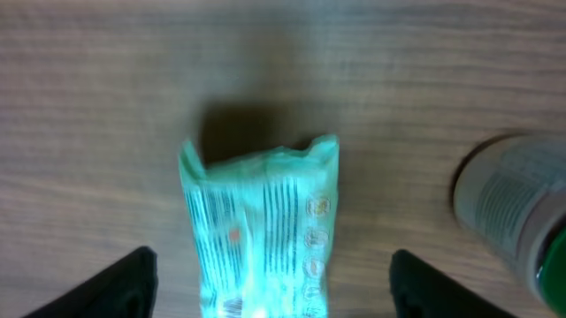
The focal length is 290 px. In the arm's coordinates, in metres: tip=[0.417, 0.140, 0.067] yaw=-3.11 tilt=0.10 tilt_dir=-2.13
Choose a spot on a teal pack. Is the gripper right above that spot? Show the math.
Teal pack: pixel (262, 198)
Spot straight below the gripper: (277, 222)
Offset right in the image ≈ -0.006 m
Offset up in the image ≈ 0.011 m
Image right, in the arm's axes = (cos(yaw), sin(yaw)) = (cos(-3.11), sin(-3.11)) = (-1.000, -0.032)
Image up, in the arm's axes = (-sin(yaw), cos(yaw)) = (0.032, -1.000)
Move = offset right × image right + offset up × image up = -0.006 × (-1.000, -0.032) + 0.011 × (0.032, -1.000) = (0.006, -0.011) m
New position = tip + move = (0.417, 0.140) + (0.006, -0.011) = (0.423, 0.129) m
Distance to move = √(0.006² + (-0.011)²) = 0.013 m
Lined up (within 0.02 m)? 0.013 < 0.02, so yes
